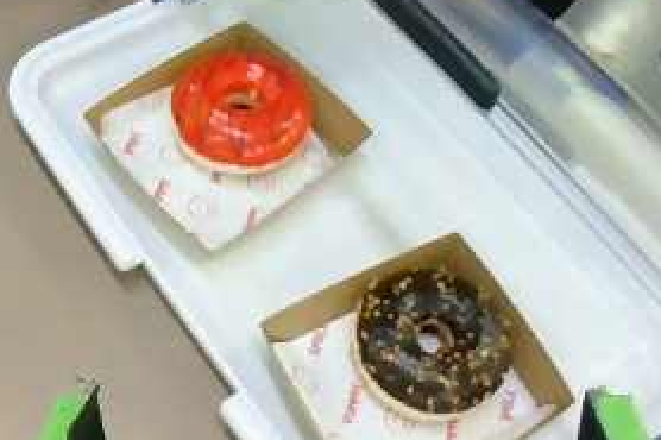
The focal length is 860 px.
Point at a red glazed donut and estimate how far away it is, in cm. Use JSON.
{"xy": [241, 108], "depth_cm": 55.4}
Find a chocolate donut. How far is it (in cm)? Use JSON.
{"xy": [443, 381], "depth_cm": 46.8}
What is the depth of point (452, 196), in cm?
57.9
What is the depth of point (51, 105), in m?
0.55
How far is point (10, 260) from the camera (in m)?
0.50
